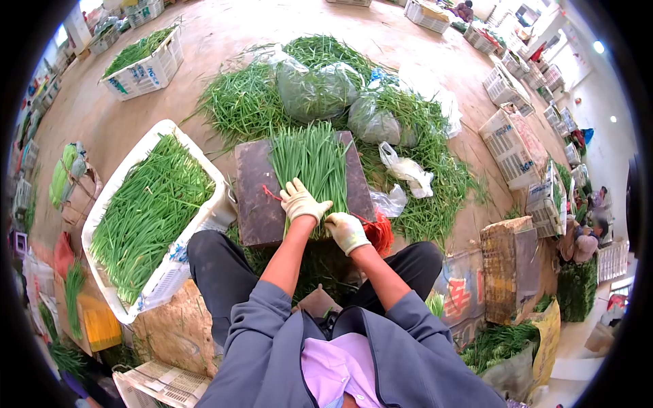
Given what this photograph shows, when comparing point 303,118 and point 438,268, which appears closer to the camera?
point 438,268

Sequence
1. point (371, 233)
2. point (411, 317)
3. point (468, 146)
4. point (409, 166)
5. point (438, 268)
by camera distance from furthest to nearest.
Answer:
point (468, 146) > point (409, 166) > point (371, 233) > point (438, 268) > point (411, 317)

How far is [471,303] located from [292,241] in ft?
3.916

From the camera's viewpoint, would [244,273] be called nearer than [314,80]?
Yes

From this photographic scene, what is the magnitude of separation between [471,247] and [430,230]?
36.3 centimetres

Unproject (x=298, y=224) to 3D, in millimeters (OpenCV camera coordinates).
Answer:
(-63, 47, 510)

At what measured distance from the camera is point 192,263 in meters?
0.402

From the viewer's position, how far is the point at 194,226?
20.20 inches

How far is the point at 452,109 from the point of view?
113.1 cm

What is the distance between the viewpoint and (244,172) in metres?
0.672

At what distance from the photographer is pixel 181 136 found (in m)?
0.594

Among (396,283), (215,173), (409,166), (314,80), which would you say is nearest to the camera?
(396,283)

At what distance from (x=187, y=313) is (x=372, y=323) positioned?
889mm

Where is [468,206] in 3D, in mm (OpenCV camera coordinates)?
(912, 7, 1092)

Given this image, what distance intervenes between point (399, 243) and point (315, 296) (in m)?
0.515

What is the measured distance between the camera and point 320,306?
24.14 inches

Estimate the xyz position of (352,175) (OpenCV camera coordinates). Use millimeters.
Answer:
(98, -106, 728)

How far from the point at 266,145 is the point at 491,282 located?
4.677 ft

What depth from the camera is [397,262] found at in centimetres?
52.3

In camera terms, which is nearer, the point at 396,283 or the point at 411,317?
the point at 411,317

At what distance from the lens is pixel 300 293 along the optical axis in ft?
2.626

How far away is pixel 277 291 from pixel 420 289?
0.372 m

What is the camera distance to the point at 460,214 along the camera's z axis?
3.549 feet
